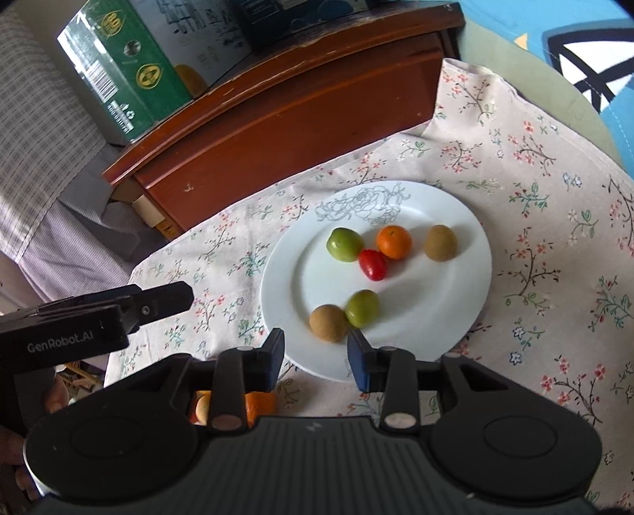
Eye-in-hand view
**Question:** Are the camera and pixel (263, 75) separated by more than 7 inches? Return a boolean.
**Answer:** true

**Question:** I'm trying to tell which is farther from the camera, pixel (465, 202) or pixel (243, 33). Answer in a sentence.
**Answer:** Between pixel (465, 202) and pixel (243, 33), the more distant from the lens is pixel (243, 33).

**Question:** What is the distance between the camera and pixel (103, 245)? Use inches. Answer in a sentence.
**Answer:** The range from the camera to pixel (103, 245) is 19.4 inches.

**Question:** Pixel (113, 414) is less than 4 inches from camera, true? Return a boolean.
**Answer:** true

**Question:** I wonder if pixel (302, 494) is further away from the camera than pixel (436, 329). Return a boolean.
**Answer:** false

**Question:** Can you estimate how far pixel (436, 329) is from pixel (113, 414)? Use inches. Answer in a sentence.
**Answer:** The vector from pixel (113, 414) to pixel (436, 329) has a length of 7.5 inches.

